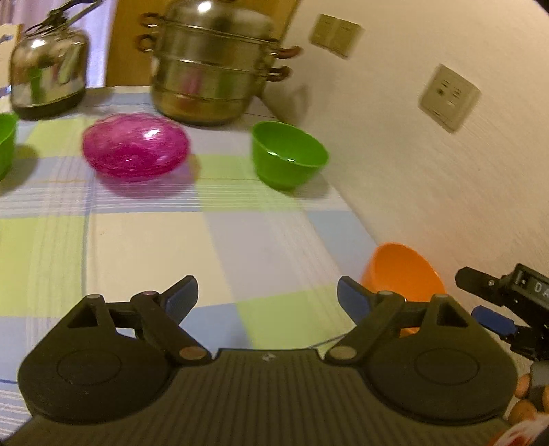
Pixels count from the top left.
Judging by eye, point (118, 277) is 25 centimetres from the camera.
Looking at point (354, 133) and point (118, 86), what sits nearer the lens is point (354, 133).
Point (199, 311) and point (392, 263) differ in depth, and the closer of them is point (199, 311).
In this image, the depth of point (97, 124) is roughly 34 centimetres.
As the crow flies, point (392, 263) to point (354, 133) is 28 centimetres.
Judging by eye, point (113, 154) is 36 centimetres from the camera.
The Euclidean distance from point (113, 154) to point (199, 311) measures 29 centimetres.
Measured in 3D, the distance from point (97, 124) to point (118, 277) is 27 centimetres.
